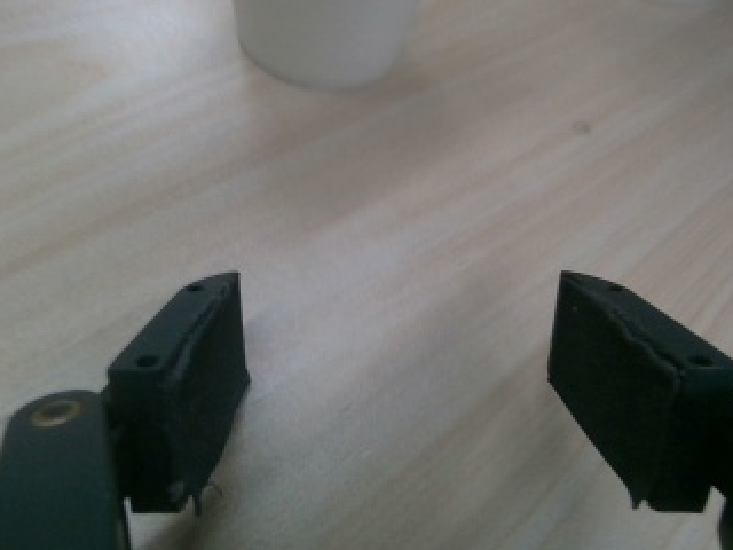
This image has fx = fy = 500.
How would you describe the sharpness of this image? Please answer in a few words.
Soft and somewhat blurry.
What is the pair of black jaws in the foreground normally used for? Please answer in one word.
Gripping
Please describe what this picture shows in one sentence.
Two black gripper fingers are held apart above a pale wood-grain surface, with the lower part of a white, rounded object visible at the top.
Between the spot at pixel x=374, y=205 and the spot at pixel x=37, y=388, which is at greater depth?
the spot at pixel x=374, y=205
